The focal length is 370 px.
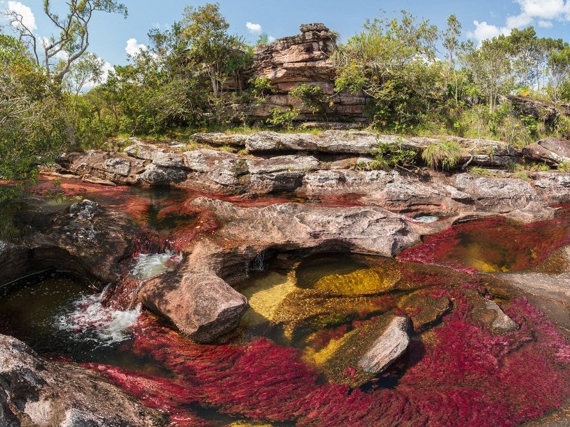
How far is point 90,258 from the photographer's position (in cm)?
1053

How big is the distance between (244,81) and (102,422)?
2479 centimetres

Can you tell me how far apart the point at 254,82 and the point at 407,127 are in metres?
10.9

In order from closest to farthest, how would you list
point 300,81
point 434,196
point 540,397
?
point 540,397 → point 434,196 → point 300,81

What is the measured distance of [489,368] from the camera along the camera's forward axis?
7658 millimetres

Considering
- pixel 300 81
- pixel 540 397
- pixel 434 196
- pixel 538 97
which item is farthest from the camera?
pixel 538 97

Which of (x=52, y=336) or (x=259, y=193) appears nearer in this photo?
(x=52, y=336)

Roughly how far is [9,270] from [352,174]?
47.9 ft

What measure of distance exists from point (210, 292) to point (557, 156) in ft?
72.8

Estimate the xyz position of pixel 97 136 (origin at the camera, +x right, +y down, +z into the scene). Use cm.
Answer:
(-1219, -502, 2368)

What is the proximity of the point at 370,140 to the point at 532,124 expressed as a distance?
13.2m

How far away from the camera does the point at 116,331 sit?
29.4 ft

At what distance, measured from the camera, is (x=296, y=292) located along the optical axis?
10734 mm

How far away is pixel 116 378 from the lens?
23.8ft

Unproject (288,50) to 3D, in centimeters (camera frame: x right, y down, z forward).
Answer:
(23, -1108, 2496)

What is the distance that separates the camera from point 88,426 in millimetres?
5268

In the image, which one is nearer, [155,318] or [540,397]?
[540,397]

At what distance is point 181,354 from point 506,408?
6.51m

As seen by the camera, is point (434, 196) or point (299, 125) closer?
point (434, 196)

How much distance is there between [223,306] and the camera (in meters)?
8.62

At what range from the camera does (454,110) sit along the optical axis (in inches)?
1024

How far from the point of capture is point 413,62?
2469 centimetres

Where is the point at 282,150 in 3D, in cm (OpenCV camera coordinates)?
(-17, -348, 2044)
